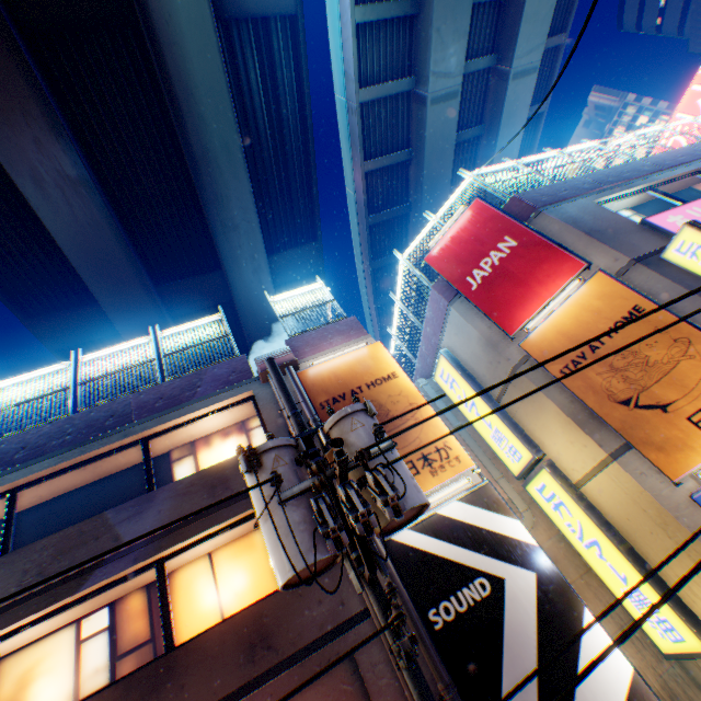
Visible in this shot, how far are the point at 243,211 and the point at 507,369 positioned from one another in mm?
15880

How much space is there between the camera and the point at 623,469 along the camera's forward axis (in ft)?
25.8

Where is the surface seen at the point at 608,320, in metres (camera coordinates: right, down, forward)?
(6.27, -0.73, 8.52)

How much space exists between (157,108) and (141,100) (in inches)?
24.1

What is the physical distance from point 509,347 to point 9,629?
12.4 meters

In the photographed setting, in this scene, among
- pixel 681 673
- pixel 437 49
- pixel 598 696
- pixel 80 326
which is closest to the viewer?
pixel 598 696

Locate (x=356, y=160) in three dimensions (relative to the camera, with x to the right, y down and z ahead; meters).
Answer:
(0.36, -11.31, 20.86)

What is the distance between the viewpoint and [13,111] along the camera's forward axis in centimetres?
1284

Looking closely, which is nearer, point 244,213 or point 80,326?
point 244,213

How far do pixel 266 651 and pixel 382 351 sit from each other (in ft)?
22.9

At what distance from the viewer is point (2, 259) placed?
17125mm

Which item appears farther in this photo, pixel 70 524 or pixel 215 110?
pixel 215 110

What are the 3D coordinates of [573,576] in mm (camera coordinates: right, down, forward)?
(6066, 6156, 9539)

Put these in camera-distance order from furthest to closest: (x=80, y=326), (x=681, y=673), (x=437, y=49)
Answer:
(x=80, y=326)
(x=437, y=49)
(x=681, y=673)

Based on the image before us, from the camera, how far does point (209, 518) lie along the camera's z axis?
7.30 m

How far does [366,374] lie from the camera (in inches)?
376

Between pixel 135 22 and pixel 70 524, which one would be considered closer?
pixel 70 524

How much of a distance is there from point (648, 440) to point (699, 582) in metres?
2.91

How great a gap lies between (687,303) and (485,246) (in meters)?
5.10

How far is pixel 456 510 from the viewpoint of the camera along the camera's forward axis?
7.16 meters

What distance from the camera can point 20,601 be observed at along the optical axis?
6.39 m

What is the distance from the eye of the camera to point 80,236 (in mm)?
16375

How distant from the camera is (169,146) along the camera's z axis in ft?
55.6
